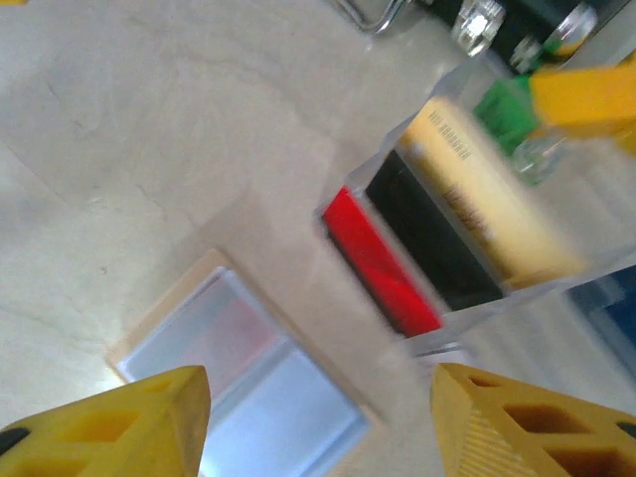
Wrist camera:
- For this image, determine the depth of the spot at pixel column 335, row 106. (Unit: mm) Digits only.
= 269
- For this image, determine the depth of the spot at pixel column 93, row 167. (Unit: mm) Digits only.
= 282
- For this image, determine the depth of the spot at pixel column 51, row 420. (Unit: mm) Digits only.
= 66
